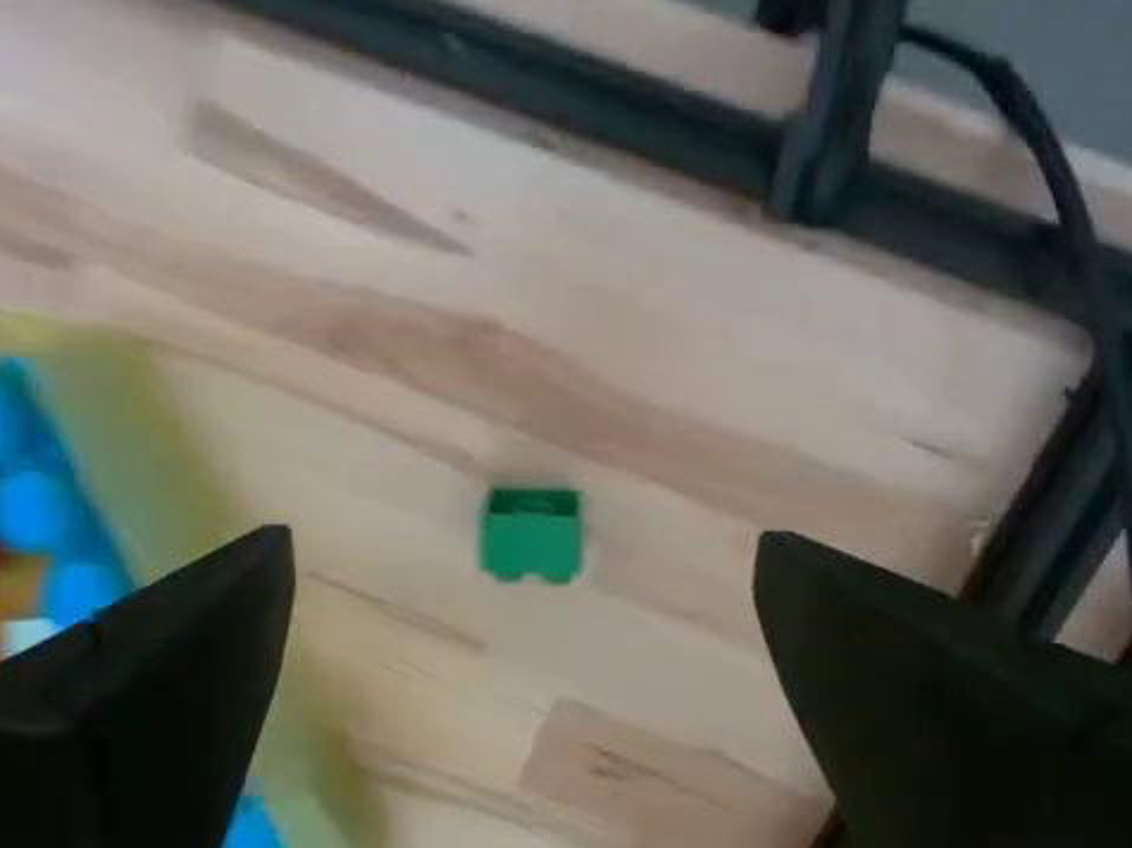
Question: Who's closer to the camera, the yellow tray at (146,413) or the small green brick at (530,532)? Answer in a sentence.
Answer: That's the small green brick.

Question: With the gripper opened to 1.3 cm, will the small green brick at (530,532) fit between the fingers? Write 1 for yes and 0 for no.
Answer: 0

